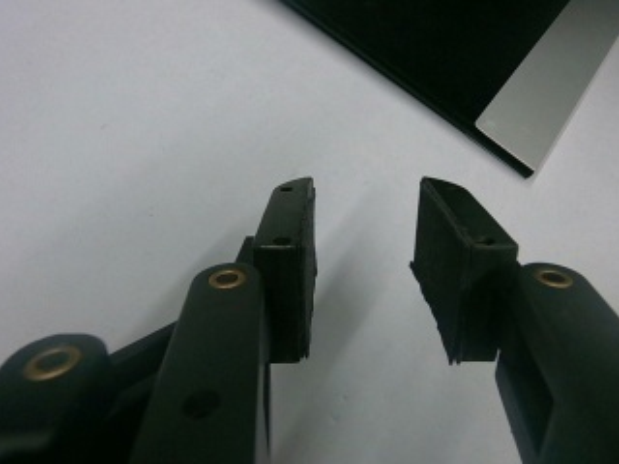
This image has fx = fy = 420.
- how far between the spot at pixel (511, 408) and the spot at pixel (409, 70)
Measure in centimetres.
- about 13.6 cm
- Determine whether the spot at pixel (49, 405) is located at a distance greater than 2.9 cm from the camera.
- yes
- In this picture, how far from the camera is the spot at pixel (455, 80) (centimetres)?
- about 16.7 cm
